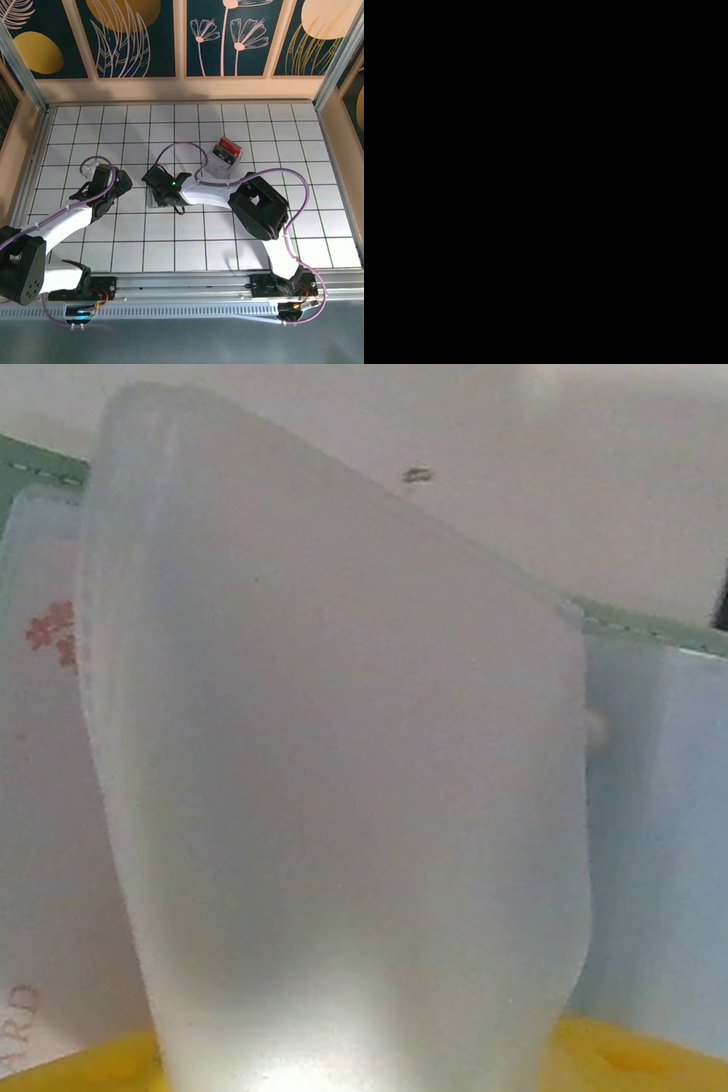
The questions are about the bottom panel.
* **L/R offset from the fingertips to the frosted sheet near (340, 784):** left 3 millimeters
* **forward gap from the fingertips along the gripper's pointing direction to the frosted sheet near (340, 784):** 10 millimeters
